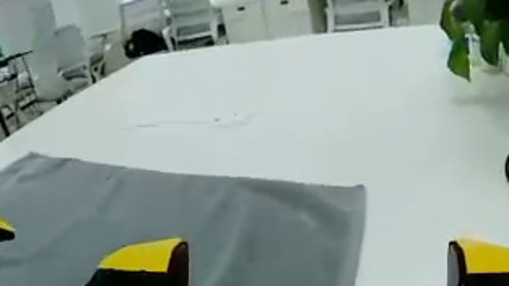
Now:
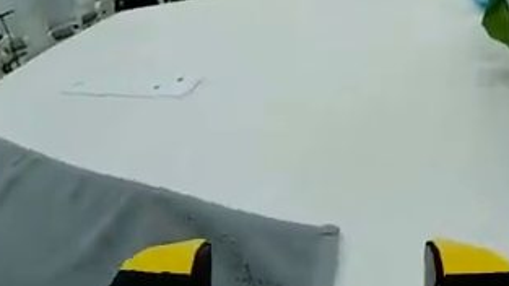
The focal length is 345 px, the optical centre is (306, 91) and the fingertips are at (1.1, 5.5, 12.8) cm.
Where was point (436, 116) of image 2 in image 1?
[418, 129]
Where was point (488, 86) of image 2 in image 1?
[457, 110]
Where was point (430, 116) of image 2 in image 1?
[414, 129]
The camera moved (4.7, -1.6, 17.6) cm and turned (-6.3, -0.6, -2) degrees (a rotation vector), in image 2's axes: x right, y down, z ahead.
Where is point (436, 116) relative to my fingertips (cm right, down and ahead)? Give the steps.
Match in image 1: (418, 129)
Lens distortion: small
With the camera's turn undone = (418, 129) rotated by (6.3, 0.6, 2) degrees = (421, 95)
Parallax in y = 95 - 116 = -21 px
Pixels from centre = 95 - 91 = 4 px
Depth = (focal length × move down - pixels from centre × move ahead) / parallax = (345 × (-1.6) - 4 × 17.6) / (-21) = (-552 - 70.4) / (-21) = -622.4 / (-21) = 29.6 cm
Right of the camera ≈ 11.8 cm
Down from the camera ≈ 2.3 cm
From the fingertips = (right, down, depth) - fingertips = (11.8, 2.3, 29.6) - (1.1, 5.5, 12.8) = (10.7, -3.2, 16.8) cm
If I closed now, would that point be between the fingertips? no
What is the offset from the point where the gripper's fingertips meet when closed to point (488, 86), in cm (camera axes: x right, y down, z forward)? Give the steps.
Match in image 1: (457, 110)
Lens distortion: too large to triangulate
Depth by eye ≈ 32.0 cm
Right of the camera ≈ 18.8 cm
Down from the camera ≈ -0.4 cm
From the fingertips = (right, down, depth) - fingertips = (18.8, -0.4, 32.0) - (1.1, 5.5, 12.8) = (17.7, -5.9, 19.2) cm
If I closed now, would that point be between the fingertips? no
